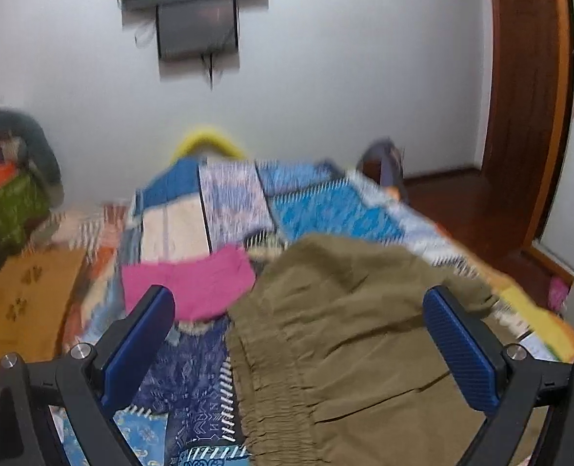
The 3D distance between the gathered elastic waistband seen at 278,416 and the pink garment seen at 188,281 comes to thirty-eight centimetres.
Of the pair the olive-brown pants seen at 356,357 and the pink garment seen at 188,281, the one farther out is the pink garment.
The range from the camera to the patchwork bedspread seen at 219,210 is seventy-one centimetres.
